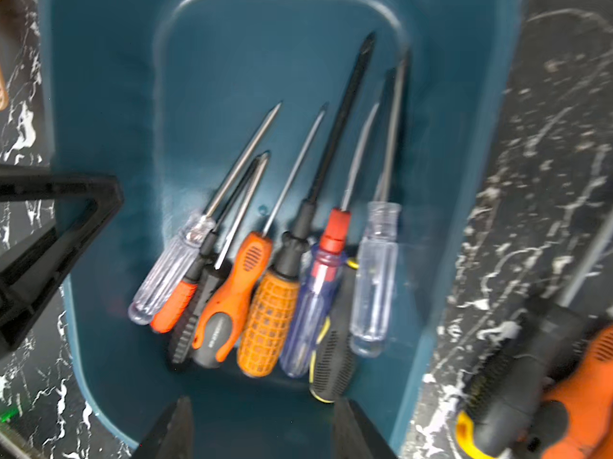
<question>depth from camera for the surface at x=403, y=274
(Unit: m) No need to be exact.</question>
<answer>0.16</answer>
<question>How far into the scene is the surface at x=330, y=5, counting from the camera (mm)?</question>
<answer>185</answer>
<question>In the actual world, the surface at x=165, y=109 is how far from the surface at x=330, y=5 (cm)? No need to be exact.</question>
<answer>11</answer>
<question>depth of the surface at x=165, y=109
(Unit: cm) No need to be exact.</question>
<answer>19</answer>
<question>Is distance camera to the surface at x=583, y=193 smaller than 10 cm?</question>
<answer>No</answer>
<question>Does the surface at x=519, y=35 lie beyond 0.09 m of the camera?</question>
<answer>Yes</answer>
